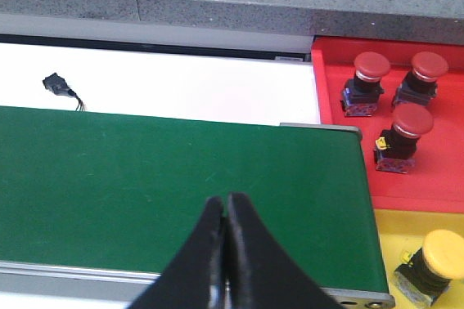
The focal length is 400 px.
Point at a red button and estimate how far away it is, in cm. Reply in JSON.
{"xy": [413, 121], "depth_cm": 38.7}
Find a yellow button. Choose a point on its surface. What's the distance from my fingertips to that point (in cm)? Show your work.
Where the fingertips would meet: pixel (233, 227), depth ≈ 11.7 cm
Yellow button: pixel (449, 256), depth ≈ 30.2 cm
Ahead = object depth - fingertip depth = 30.2 - 11.7 = 18.5 cm
Right of the fingertips ≈ 16.5 cm
Down from the fingertips ≈ 7.2 cm
Total distance = √(ahead² + right² + down²) = √(18.5² + 16.5² + 7.2²) = 25.8 cm
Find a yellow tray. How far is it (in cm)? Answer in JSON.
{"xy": [402, 230], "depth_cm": 38.7}
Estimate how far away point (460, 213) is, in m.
0.374
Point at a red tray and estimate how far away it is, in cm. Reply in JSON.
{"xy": [448, 179], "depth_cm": 43.3}
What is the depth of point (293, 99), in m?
0.509
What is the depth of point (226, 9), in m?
0.483
